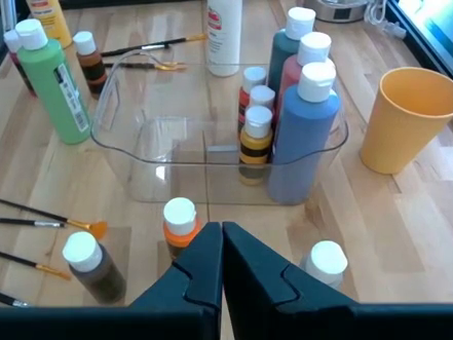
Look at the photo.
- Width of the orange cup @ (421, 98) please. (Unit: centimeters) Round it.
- 7 cm
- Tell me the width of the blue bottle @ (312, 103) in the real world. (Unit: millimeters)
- I'd say 44 mm.
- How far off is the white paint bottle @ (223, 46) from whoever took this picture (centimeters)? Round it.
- Looks like 51 cm.
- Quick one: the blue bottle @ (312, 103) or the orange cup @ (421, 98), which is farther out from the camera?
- The orange cup is more distant.
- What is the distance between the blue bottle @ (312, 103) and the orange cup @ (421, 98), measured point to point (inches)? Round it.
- Around 7 in, point to point.
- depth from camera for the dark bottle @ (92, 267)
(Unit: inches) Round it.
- Roughly 11 in from the viewpoint.
